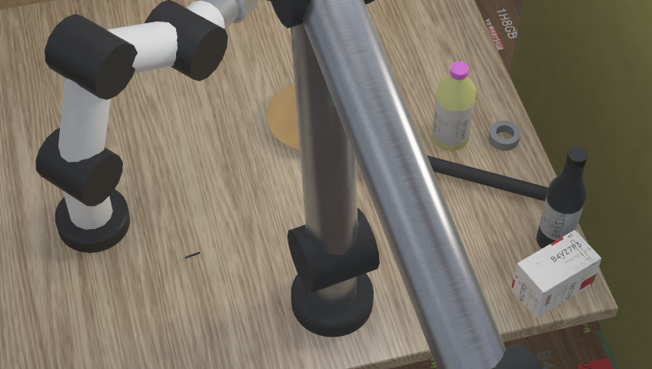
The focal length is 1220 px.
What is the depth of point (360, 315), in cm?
191.5
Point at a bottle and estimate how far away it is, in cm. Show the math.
Pixel: (563, 200)
Edges: (547, 194), (584, 204)
Span in pixels = sqrt((584 - 547)^2 + (204 - 194)^2) = 38 px
Physical span ≈ 5.9 cm
Distance from the camera = focal length * physical span / span in pixels = 1220 * 5.9 / 38 = 189.4 cm
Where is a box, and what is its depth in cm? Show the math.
Pixel: (555, 273)
Edges: (518, 296), (593, 250)
Span in pixels = sqrt((593 - 518)^2 + (296 - 250)^2) = 88 px
Physical span ≈ 14.0 cm
Distance from the camera = focal length * physical span / span in pixels = 1220 * 14.0 / 88 = 194.1 cm
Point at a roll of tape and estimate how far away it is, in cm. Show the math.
Pixel: (504, 142)
Edges: (489, 135), (520, 135)
Span in pixels = 520 - 489 = 31 px
Physical span ≈ 5.4 cm
Distance from the camera = focal length * physical span / span in pixels = 1220 * 5.4 / 31 = 212.5 cm
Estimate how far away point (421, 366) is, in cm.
263.1
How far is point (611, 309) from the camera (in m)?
1.967
